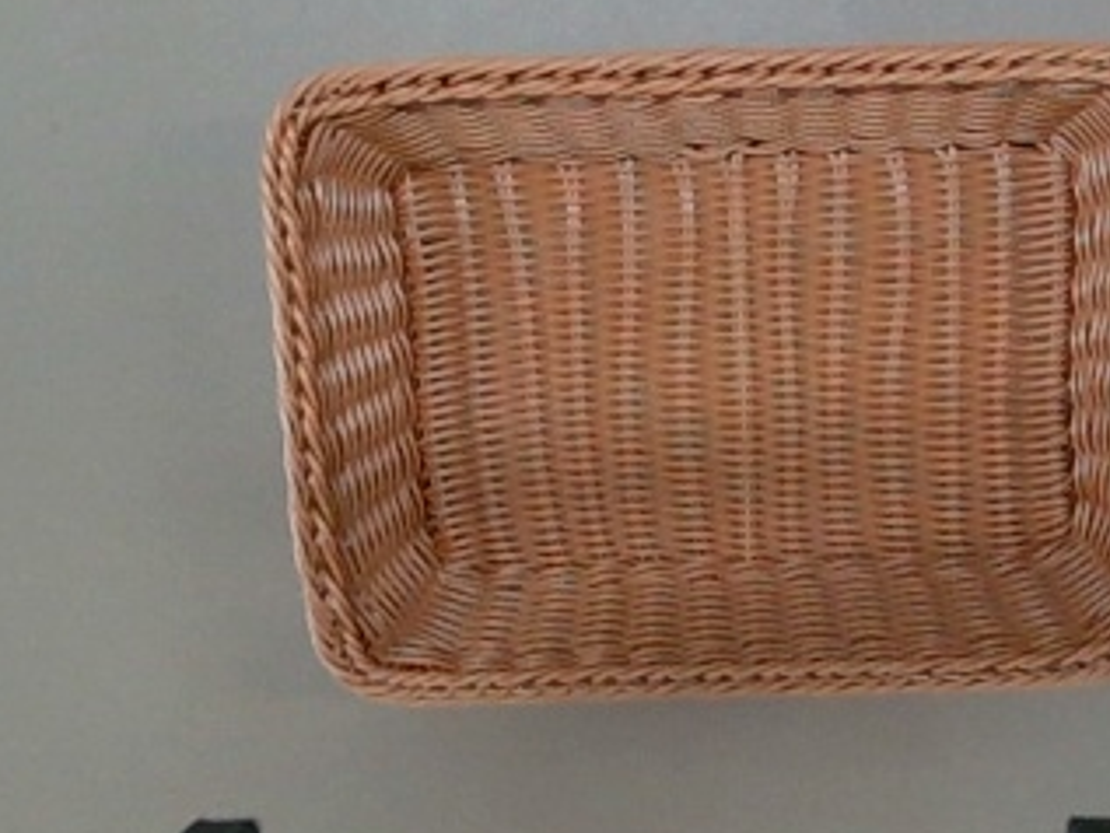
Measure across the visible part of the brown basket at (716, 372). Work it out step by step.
Real size ≈ 23.8 cm
Opposite edges: (729, 52), (743, 689)
Size in pixels = √((743 − 729)² + (689 − 52)²) = 637 px
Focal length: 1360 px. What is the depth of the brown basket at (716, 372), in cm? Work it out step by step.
Distance from the camera = focal length × real size ÷ size in pixels = 1360 × 23.8 ÷ 637 = 50.8 cm
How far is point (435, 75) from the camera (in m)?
0.491
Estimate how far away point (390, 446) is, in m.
0.546
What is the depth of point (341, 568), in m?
0.517
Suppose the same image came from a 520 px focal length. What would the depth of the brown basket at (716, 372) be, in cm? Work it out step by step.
Distance from the camera = focal length × real size ÷ size in pixels = 520 × 23.8 ÷ 637 = 19.4 cm
